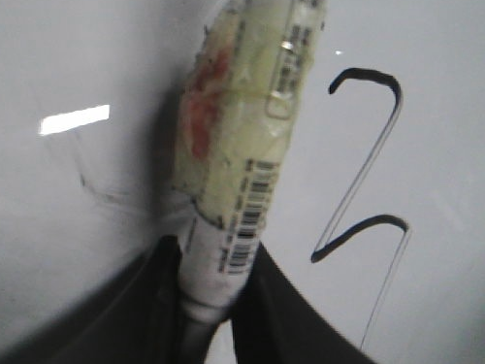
Say how far the tool tip is from the marker @ (249,147). Reply in plain English. Answer: The gap from the gripper tips to the marker @ (249,147) is around 48 mm.
